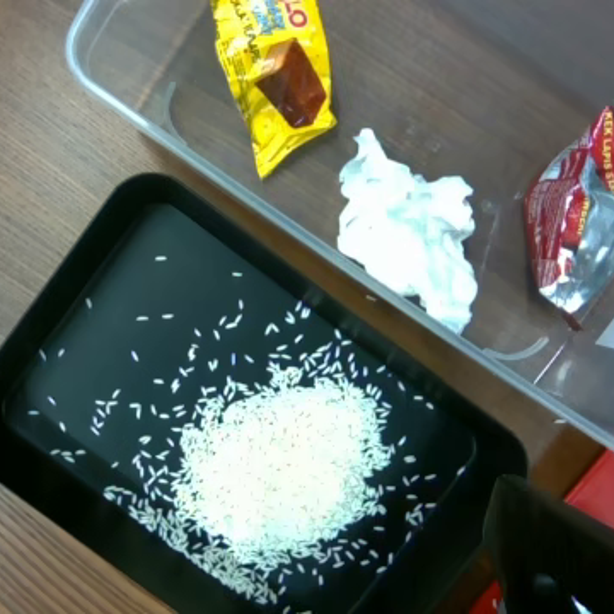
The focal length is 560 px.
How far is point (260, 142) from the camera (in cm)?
31.2
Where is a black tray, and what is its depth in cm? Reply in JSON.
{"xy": [58, 369], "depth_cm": 33.5}
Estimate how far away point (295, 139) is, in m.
0.314
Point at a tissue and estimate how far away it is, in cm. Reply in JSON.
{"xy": [406, 215], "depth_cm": 29.6}
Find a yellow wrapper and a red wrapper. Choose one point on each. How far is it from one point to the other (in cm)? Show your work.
Yellow wrapper: at (266, 28), depth ≈ 27.2 cm
Red wrapper: at (585, 196), depth ≈ 27.8 cm
Difference in the image plane ≈ 18.1 cm
Depth difference = 27.8 − 27.2 = 0.6 cm
Distance = √(difference in the image plane² + depth difference²) = √(18.1² + 0.6²) = 18.1 cm
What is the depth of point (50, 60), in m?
0.330
